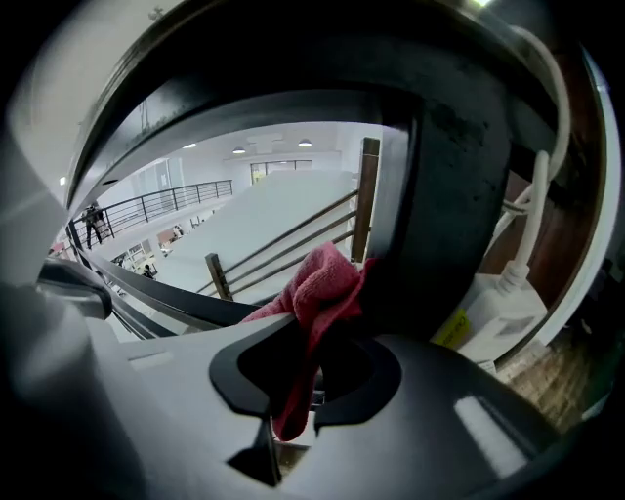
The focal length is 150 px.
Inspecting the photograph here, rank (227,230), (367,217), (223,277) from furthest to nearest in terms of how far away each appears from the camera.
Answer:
1. (223,277)
2. (227,230)
3. (367,217)

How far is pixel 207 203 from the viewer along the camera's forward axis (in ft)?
16.736

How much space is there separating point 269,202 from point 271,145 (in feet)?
15.071

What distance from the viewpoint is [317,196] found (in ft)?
4.382

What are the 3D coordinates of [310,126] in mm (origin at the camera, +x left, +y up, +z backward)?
(81, 4069, -4274)

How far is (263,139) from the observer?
4507mm

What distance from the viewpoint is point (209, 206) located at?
5151 millimetres

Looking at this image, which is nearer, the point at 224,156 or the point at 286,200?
the point at 286,200

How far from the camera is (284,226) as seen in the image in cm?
149.5

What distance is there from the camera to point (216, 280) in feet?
6.163

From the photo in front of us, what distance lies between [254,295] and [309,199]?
5.078 ft

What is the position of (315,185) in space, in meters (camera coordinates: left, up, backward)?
(-0.032, 0.547, -1.300)

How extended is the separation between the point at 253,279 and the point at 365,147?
1.939 metres

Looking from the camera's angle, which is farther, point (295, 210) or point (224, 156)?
point (224, 156)

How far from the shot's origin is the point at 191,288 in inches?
87.50

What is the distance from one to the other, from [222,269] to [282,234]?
1143 mm

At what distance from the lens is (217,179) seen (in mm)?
5519
